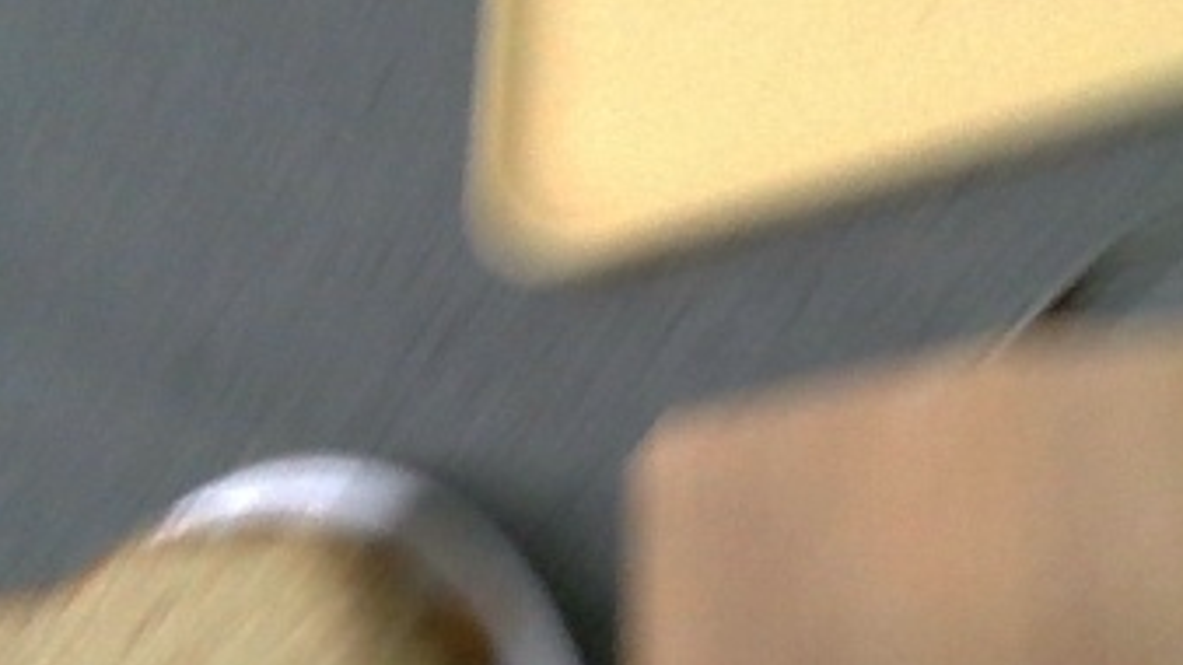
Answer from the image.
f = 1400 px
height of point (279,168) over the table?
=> 0.0 cm
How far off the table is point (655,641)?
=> 1.7 cm
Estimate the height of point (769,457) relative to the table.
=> 1.8 cm
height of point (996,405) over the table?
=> 1.9 cm
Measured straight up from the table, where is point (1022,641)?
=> 2.0 cm
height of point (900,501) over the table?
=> 1.9 cm
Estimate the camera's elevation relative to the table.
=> 23.2 cm
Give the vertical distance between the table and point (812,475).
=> 1.8 cm
